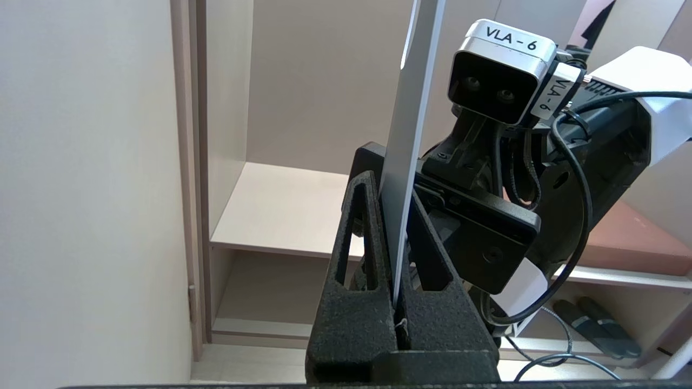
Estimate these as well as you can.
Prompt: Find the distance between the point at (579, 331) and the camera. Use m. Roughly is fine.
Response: About 1.38m from the camera.

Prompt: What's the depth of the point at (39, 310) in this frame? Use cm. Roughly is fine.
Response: 30cm.

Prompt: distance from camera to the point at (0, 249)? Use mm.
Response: Somewhere near 271mm.

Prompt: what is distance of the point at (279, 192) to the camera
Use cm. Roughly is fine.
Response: The point at (279, 192) sits about 120cm away.

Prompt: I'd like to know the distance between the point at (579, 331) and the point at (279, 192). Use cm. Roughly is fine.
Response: Best guess: 129cm.

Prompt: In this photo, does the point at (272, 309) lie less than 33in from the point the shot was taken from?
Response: No

